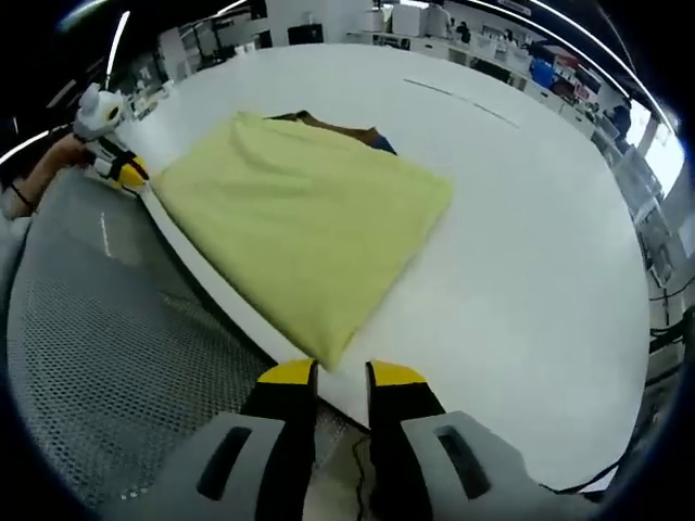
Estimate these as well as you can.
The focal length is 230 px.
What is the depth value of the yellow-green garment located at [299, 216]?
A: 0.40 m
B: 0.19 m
B: 0.19 m
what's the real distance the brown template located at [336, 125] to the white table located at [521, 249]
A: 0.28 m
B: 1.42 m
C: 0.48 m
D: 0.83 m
A: 0.28 m
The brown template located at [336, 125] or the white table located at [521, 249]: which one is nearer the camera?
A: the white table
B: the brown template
A: the white table
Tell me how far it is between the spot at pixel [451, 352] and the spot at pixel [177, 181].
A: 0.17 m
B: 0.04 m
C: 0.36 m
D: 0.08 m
C: 0.36 m
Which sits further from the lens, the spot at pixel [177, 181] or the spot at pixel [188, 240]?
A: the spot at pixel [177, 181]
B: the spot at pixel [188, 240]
A: the spot at pixel [177, 181]
